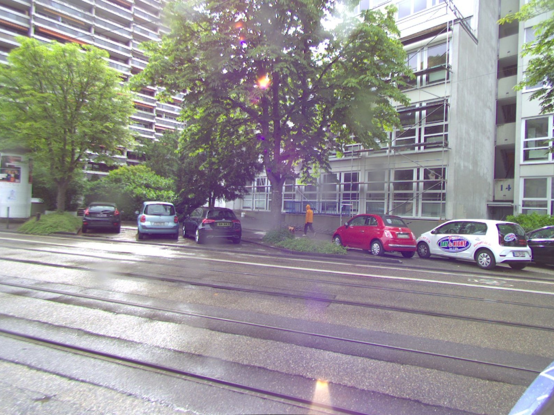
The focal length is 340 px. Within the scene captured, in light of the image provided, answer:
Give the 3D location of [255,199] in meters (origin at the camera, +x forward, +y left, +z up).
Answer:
(30.35, 1.91, 0.67)

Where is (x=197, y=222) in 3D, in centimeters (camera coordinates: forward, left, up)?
(1342, 309, -58)

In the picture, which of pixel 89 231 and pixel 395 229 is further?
pixel 89 231

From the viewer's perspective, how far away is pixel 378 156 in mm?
21789

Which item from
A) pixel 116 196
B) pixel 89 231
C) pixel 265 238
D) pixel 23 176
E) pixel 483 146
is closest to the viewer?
pixel 265 238

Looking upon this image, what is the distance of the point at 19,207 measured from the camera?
64.6 feet

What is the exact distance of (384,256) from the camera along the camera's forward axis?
11972 mm

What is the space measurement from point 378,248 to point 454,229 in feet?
9.57

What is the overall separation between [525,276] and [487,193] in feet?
51.9

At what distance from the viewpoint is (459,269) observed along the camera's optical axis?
9.76 meters

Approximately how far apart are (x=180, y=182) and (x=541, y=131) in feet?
82.6

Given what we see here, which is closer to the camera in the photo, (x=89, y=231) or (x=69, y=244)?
(x=69, y=244)

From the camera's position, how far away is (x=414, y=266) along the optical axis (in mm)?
10015

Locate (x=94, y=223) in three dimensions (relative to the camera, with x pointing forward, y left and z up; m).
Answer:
(15.97, 8.51, -0.72)

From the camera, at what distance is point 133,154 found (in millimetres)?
54307

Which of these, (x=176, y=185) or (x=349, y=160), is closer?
(x=176, y=185)

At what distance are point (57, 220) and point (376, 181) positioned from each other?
1736cm

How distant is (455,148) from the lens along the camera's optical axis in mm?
18550

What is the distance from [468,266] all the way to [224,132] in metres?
11.6

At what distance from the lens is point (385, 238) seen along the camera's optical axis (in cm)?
1155

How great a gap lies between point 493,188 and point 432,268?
57.0 feet

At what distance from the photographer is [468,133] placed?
19.8 meters

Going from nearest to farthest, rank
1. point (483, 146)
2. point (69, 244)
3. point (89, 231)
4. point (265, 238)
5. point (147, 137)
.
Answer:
point (69, 244)
point (265, 238)
point (89, 231)
point (483, 146)
point (147, 137)
